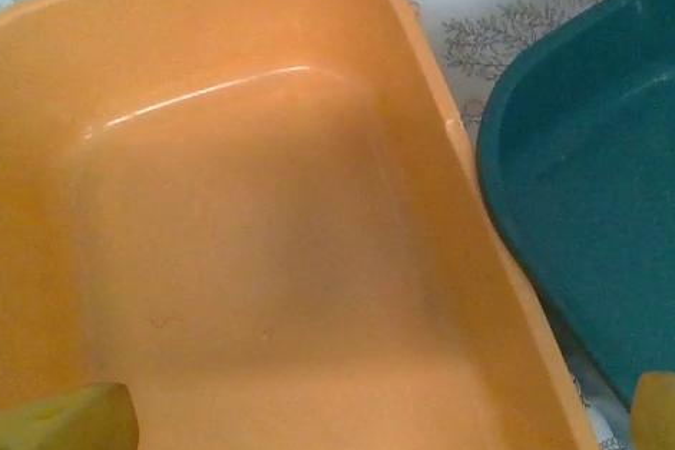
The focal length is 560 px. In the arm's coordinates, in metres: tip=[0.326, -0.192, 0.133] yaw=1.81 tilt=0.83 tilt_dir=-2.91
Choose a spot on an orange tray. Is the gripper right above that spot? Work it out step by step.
Orange tray: pixel (192, 191)
Where the gripper would land: (377, 415)
Gap right in the picture ≈ -0.075 m
Gap up in the picture ≈ 0.086 m
Picture right, in the arm's axes = (cos(yaw), sin(yaw)) = (cos(1.81), sin(1.81)) = (-0.237, 0.972)
Picture up, in the arm's axes = (-sin(yaw), cos(yaw)) = (-0.972, -0.237)
Move = gap right * picture right + gap up * picture up = -0.075 * (-0.237, 0.972) + 0.086 * (-0.972, -0.237) = (-0.066, -0.093) m
Target = tip + move = (0.326, -0.192) + (-0.066, -0.093) = (0.260, -0.285) m
Distance to move = sqrt((-0.066)^2 + (-0.093)^2) = 0.114 m
Lined up (within 0.02 m)? 0.114 >= 0.02, so no
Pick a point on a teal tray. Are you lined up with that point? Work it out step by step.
Teal tray: pixel (651, 138)
Where the gripper would land: (377, 415)
Gap right in the picture ≈ 0.114 m
Gap up in the picture ≈ 0.106 m
Picture right, in the arm's axes = (cos(yaw), sin(yaw)) = (cos(1.81), sin(1.81)) = (-0.237, 0.972)
Picture up, in the arm's axes = (-sin(yaw), cos(yaw)) = (-0.972, -0.237)
Move = gap right * picture right + gap up * picture up = 0.114 * (-0.237, 0.972) + 0.106 * (-0.972, -0.237) = (-0.130, 0.086) m
Target = tip + move = (0.326, -0.192) + (-0.130, 0.086) = (0.196, -0.106) m
Distance to move = sqrt((-0.130)^2 + 0.086^2) = 0.156 m
Lined up (within 0.02 m)? 0.156 >= 0.02, so no
